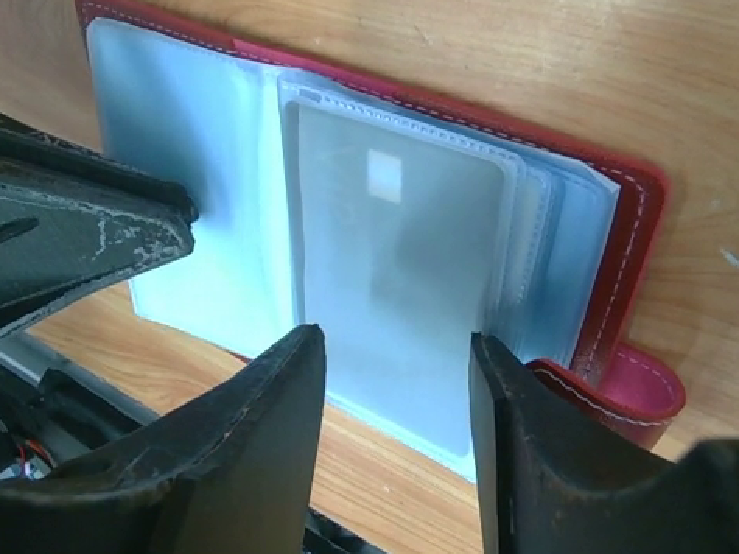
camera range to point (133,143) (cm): 19.1
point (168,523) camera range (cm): 6.2
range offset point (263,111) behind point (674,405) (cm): 2.8
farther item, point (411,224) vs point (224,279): point (224,279)
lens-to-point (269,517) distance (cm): 9.9
